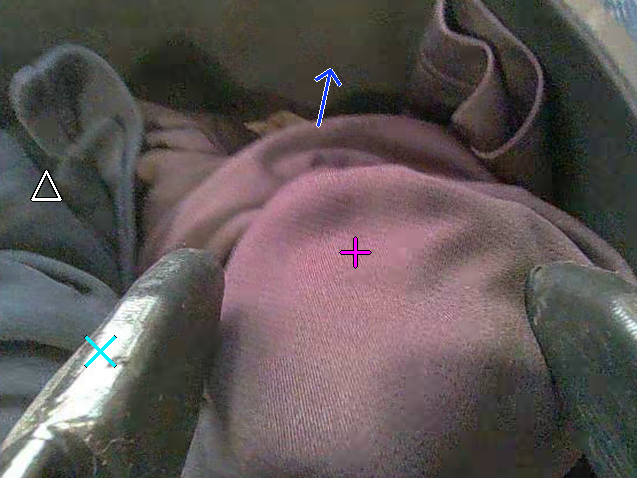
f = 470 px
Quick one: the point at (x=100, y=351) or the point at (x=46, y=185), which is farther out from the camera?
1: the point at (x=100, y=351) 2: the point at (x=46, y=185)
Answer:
2
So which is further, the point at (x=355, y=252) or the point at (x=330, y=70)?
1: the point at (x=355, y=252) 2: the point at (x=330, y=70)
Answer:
2
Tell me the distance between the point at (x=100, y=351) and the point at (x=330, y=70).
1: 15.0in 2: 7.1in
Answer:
2
